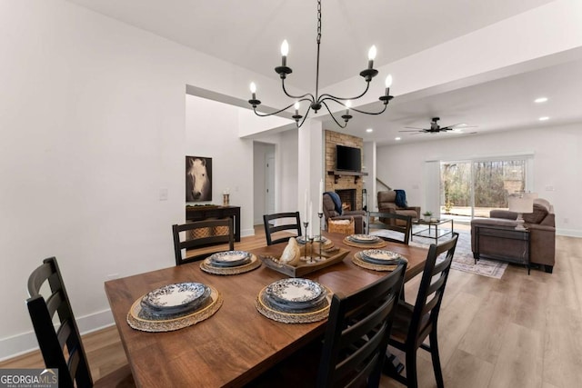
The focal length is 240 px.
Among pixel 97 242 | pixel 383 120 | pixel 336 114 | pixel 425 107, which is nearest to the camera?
pixel 97 242

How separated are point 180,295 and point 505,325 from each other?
2771 mm

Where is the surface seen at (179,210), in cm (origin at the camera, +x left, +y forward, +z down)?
(116, 255, 17)

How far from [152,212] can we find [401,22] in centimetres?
288

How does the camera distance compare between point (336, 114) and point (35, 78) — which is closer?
point (35, 78)

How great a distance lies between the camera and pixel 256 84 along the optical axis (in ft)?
10.3

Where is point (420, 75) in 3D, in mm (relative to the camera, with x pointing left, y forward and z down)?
(-1396, 2627, -1273)

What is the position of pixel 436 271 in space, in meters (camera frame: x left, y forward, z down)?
(-0.75, 1.25, 0.40)

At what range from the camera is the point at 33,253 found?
1866 mm

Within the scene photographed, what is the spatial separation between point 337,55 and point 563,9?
178cm

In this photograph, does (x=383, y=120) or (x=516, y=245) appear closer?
(x=516, y=245)

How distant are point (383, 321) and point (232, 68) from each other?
2.98 metres

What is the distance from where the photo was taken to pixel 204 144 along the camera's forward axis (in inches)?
196

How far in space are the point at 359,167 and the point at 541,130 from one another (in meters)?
4.41

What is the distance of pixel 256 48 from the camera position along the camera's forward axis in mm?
2580

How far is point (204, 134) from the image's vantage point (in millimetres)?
4973

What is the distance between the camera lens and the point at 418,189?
8.29 metres

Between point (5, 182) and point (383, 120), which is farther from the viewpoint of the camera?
point (383, 120)

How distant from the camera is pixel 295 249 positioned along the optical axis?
143cm

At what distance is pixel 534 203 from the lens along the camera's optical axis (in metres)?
3.73

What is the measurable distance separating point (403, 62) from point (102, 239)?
3.53 m

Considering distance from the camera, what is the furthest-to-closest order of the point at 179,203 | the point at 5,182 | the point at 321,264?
the point at 179,203
the point at 5,182
the point at 321,264

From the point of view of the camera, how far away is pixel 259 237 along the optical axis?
5539 mm
